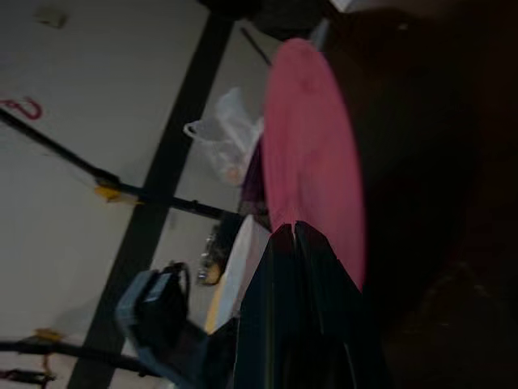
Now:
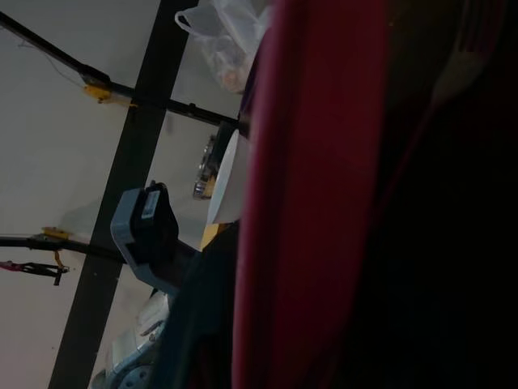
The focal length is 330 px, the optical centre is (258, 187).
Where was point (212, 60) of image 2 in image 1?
[215, 159]
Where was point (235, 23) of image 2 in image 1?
[235, 130]
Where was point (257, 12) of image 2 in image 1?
[253, 121]
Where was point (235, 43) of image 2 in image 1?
[235, 145]
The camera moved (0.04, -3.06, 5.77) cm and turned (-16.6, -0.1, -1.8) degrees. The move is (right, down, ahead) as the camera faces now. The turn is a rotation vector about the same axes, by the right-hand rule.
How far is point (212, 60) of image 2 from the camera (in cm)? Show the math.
Same point in image 1: (215, 159)
Lens distortion: small
With the camera's turn undone = (215, 159) rotated by (16.6, 0.1, 1.8) degrees = (215, 56)
Shift in y = 56 − 60 = -4 px, too small to triangulate
Estimated depth ≈ 74.6 cm
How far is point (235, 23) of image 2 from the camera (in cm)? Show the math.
Same point in image 1: (235, 130)
Lens distortion: small
With the camera's turn undone = (235, 130) rotated by (16.6, 0.1, 1.8) degrees = (237, 22)
Shift in x = 237 − 235 = 2 px, too small to triangulate
Estimated depth ≈ 60.8 cm
